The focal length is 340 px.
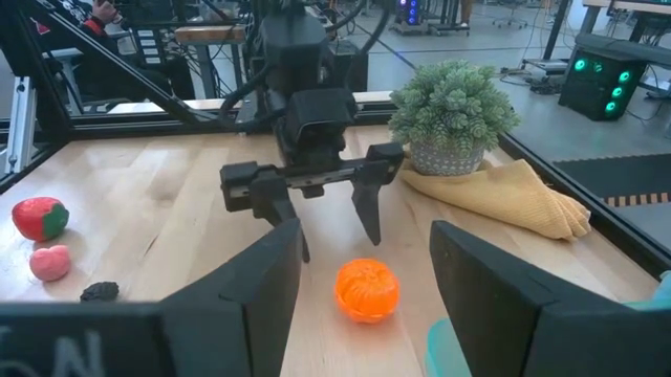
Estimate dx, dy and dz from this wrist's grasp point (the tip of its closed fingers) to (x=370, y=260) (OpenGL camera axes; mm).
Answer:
(20, -44, -175)

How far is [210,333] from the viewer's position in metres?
0.05

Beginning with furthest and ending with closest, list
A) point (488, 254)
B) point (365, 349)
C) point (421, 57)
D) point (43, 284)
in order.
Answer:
point (421, 57) > point (43, 284) > point (365, 349) > point (488, 254)

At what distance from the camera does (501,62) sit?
3840 mm

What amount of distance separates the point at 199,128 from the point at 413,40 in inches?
196.52

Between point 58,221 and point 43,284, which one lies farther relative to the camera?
point 58,221

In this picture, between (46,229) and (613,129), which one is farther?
(613,129)

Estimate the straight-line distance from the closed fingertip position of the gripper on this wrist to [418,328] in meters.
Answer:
0.20

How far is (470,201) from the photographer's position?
396mm

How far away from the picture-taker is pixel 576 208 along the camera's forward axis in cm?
34.8

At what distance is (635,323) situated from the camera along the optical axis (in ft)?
0.14

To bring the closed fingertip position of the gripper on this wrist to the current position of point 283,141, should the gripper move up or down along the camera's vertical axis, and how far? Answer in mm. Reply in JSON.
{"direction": "up", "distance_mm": 60}

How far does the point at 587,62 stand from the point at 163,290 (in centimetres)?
354.1

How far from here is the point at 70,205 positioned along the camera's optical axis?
0.42 m

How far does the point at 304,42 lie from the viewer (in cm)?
28.6

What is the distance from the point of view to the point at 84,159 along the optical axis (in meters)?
0.52

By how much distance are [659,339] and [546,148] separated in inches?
108.18

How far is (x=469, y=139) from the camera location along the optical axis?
0.38 metres

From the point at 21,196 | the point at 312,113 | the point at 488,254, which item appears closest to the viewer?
the point at 488,254

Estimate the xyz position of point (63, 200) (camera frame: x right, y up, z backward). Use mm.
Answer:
(-345, -20, -426)

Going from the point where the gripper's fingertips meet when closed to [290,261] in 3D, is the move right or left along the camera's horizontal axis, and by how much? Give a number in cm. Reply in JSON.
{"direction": "left", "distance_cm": 2.2}

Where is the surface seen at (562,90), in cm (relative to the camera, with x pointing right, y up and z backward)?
(209.2, 86.8, -308.3)

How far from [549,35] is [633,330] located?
4.49 metres

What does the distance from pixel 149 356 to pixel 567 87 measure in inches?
147.85

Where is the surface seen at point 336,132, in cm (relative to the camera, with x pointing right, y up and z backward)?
(0.1, 4.7, -30.1)

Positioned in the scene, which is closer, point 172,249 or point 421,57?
point 172,249

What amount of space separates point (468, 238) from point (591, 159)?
8.810ft
